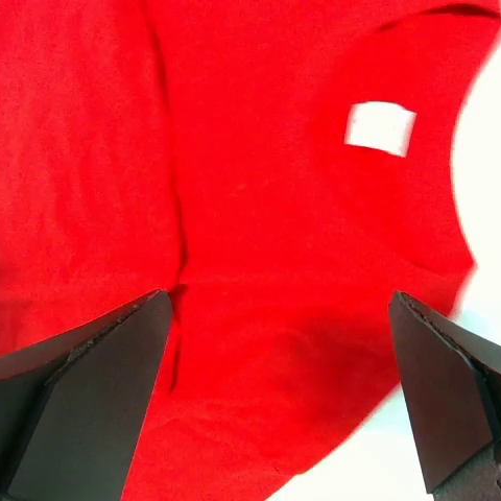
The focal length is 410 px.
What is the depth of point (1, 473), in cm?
6.9
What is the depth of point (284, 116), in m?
0.245
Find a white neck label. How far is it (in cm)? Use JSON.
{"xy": [380, 127], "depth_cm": 23.1}
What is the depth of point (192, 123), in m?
0.261
